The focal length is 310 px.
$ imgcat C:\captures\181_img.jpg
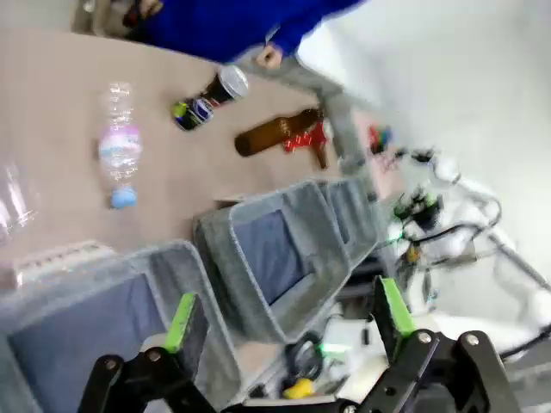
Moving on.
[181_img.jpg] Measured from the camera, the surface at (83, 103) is 35.1 cm away.
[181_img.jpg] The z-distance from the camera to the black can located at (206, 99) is 45.4 cm.
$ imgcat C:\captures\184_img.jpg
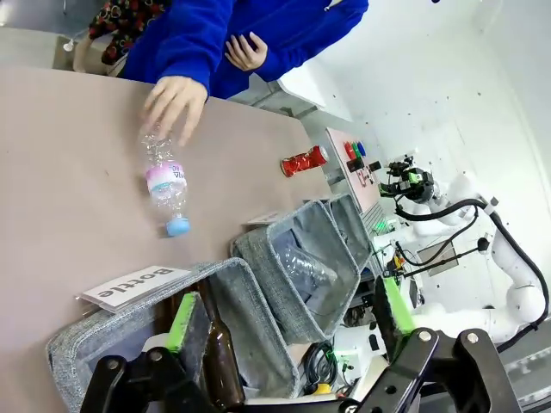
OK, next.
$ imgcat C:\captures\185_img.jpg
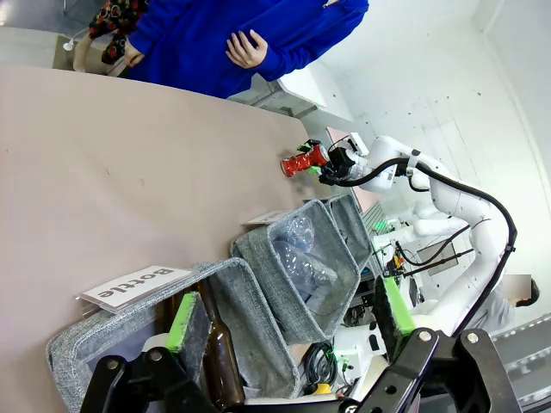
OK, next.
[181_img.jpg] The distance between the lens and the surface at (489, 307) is 254.7 cm.
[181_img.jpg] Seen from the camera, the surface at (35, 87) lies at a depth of 28.8 cm.
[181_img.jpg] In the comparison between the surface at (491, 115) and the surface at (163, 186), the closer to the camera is the surface at (163, 186).
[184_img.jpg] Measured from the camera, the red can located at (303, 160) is 81.9 cm away.
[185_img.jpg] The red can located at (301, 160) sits 82.3 cm from the camera.
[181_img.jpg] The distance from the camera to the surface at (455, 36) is 248.2 cm.
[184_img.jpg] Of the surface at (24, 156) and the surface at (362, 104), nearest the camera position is the surface at (24, 156).
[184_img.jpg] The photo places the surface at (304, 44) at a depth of 75.9 cm.
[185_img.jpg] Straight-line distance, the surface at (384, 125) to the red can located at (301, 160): 268.9 cm.
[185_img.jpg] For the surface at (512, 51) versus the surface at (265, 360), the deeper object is the surface at (512, 51).
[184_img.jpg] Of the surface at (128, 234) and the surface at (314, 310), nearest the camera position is the surface at (128, 234).
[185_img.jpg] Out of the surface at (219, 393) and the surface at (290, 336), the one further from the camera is the surface at (290, 336).
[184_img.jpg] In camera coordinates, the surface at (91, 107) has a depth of 37.3 cm.
